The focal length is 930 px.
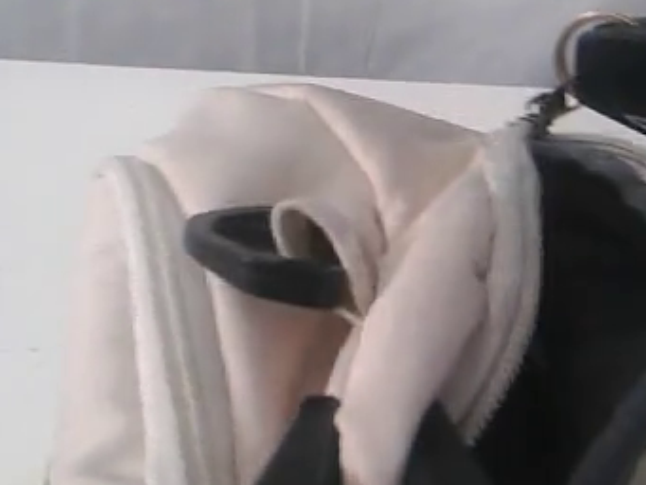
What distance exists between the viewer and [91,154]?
546 millimetres

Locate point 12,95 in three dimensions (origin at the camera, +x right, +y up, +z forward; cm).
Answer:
(-18.9, 9.0, 57.7)

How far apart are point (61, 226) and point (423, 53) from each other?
286 millimetres

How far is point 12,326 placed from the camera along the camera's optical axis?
445 mm

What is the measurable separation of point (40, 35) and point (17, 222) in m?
0.172

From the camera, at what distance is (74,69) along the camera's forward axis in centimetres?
60.9

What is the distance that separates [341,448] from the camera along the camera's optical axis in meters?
0.101

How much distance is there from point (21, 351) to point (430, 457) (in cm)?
37.1

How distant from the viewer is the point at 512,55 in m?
0.656

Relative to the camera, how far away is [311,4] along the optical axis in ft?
2.015

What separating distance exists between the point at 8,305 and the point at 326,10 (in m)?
0.291

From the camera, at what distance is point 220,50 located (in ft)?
2.077

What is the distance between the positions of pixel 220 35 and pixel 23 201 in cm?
18.8

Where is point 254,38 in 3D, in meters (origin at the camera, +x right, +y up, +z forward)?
(-0.046, 0.138, 0.630)

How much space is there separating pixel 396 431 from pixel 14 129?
1.631 feet

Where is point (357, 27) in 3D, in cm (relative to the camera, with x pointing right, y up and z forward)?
(2.3, 14.7, 63.1)

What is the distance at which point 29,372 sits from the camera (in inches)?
16.83

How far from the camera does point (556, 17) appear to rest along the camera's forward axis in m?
0.636
